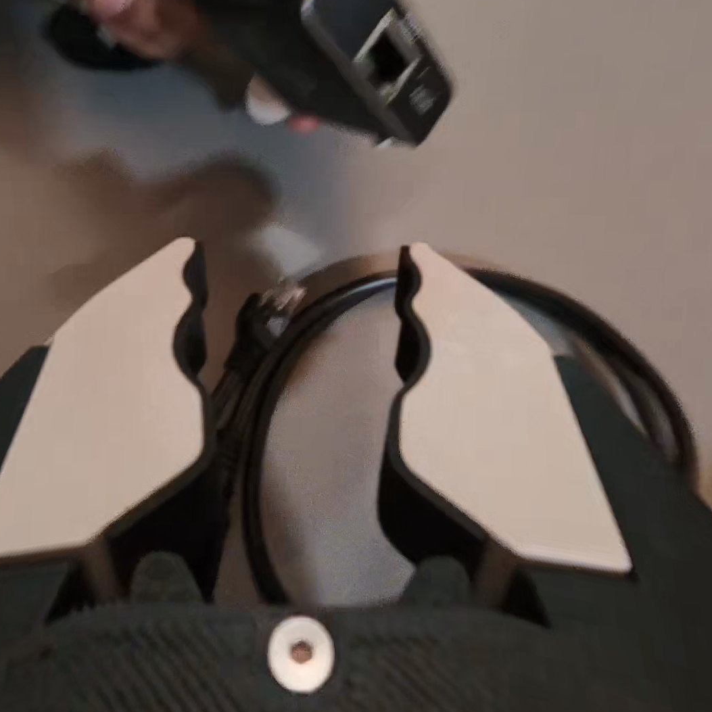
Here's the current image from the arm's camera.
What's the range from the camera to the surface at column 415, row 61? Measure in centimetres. 12.7 cm
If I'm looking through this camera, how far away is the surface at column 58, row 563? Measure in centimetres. 6.3 cm
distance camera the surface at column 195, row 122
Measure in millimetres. 224 mm
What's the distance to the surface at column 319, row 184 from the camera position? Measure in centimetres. 22.2 cm
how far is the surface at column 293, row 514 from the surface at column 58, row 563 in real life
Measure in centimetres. 12.0 cm
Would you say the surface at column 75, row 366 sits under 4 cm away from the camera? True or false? False
